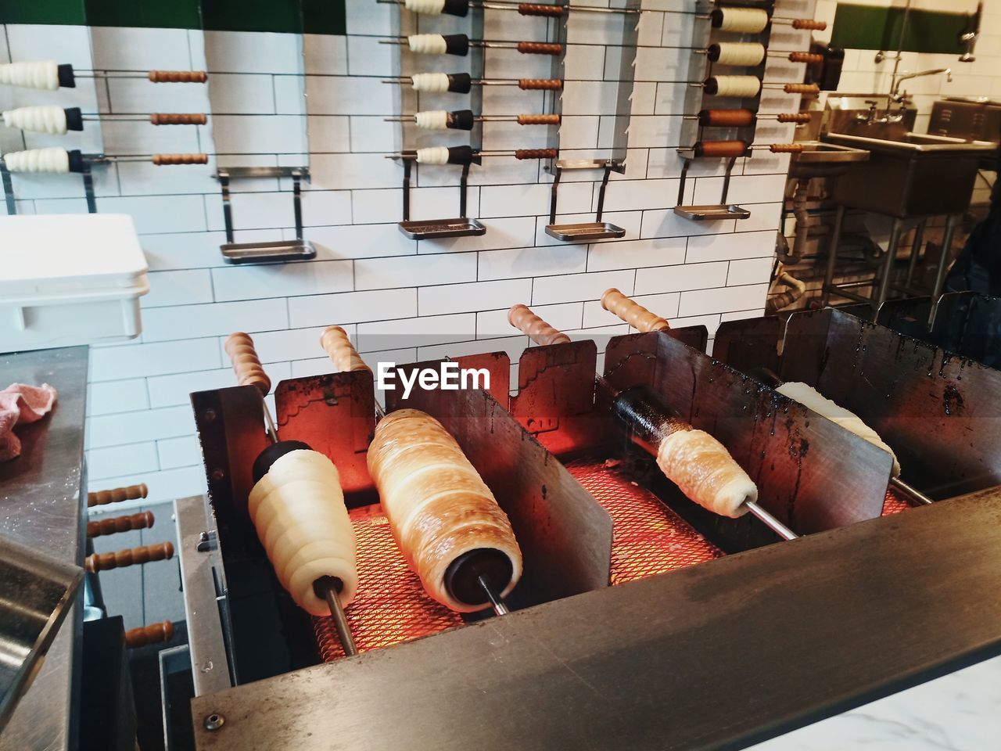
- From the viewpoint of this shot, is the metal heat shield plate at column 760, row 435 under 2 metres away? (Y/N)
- Y
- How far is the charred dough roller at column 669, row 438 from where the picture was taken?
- 1.40 metres
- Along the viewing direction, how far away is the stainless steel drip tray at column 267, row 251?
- 2.17 metres
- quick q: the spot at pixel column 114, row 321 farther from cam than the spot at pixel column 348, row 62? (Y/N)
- N
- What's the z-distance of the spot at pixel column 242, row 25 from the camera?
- 2.05 metres
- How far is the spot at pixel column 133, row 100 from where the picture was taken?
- 2.02 metres
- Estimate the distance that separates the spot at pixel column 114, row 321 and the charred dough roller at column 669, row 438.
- 0.69 metres
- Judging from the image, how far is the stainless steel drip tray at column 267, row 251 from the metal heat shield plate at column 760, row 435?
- 1.14 metres
